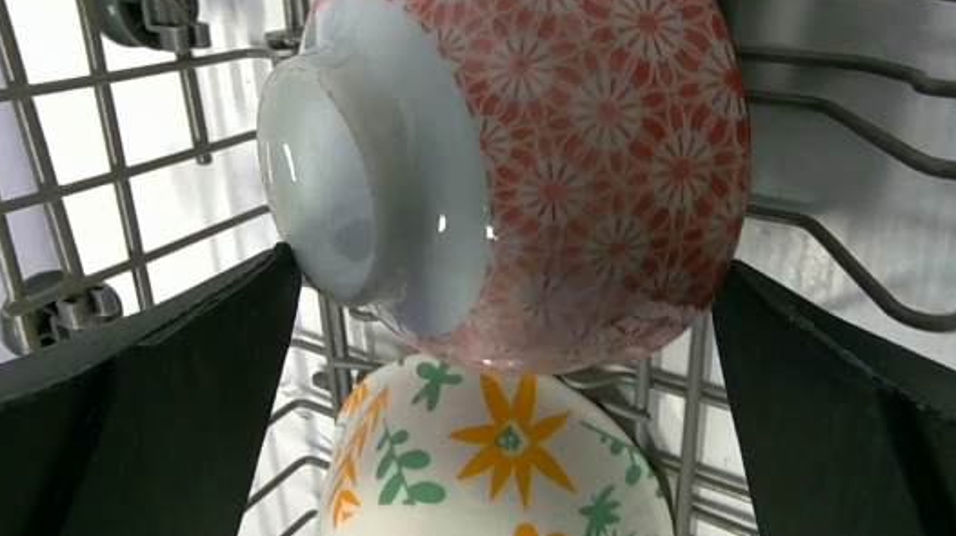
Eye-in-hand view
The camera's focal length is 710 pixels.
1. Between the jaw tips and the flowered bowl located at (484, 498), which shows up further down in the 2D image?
The flowered bowl located at (484, 498).
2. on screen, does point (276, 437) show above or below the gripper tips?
Below.
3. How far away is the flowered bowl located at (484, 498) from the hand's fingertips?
74 millimeters.
